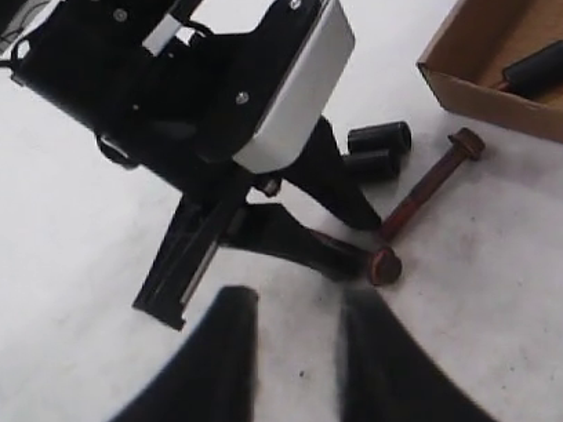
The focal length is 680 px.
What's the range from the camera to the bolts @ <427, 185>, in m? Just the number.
0.352

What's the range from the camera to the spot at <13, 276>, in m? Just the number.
0.523

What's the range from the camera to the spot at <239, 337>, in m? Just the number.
0.098

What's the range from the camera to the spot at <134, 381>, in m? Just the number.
0.402

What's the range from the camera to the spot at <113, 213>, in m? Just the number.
0.502

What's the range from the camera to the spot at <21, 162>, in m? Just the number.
0.613

